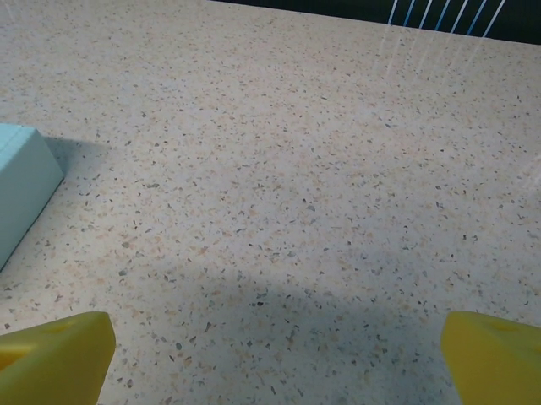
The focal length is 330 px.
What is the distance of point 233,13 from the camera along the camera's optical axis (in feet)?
1.211

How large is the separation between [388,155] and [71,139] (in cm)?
22.8

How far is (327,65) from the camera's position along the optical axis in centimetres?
31.2

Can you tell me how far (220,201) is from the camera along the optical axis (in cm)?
20.7

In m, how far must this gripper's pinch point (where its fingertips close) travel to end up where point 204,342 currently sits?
0.078

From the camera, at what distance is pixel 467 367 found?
3.25 inches

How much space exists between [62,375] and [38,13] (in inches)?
16.30

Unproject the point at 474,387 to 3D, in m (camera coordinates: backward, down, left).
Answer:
(-0.080, 0.045, -0.050)

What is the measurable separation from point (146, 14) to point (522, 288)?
0.414m

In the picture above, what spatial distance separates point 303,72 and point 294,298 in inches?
8.45

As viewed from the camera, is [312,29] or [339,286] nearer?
[339,286]

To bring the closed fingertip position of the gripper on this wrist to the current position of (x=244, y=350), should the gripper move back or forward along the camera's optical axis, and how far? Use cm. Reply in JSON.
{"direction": "forward", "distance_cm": 6.2}

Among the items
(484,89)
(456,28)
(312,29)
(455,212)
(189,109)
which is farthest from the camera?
(456,28)

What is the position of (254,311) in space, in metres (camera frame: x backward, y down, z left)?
(-0.166, 0.053, 0.008)

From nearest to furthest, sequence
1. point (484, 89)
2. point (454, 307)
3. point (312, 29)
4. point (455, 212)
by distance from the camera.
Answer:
point (454, 307)
point (455, 212)
point (484, 89)
point (312, 29)

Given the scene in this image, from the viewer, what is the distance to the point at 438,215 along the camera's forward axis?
0.210 metres

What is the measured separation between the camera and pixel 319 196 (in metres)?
0.214

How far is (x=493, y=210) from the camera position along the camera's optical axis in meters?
0.215

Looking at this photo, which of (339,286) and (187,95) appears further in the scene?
(187,95)

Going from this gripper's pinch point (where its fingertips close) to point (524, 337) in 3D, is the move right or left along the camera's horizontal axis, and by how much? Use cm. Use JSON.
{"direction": "right", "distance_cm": 5.4}

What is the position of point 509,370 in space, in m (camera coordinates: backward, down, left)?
(-0.069, 0.035, -0.050)

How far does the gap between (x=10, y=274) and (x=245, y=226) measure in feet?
0.413

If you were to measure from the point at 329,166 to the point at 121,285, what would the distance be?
0.149m

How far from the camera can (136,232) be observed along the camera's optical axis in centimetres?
19.1

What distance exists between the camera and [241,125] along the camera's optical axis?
0.253 m

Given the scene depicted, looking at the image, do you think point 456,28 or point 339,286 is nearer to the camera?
point 339,286

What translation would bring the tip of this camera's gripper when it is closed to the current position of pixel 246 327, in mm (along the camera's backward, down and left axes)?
(-69, 25, 14)
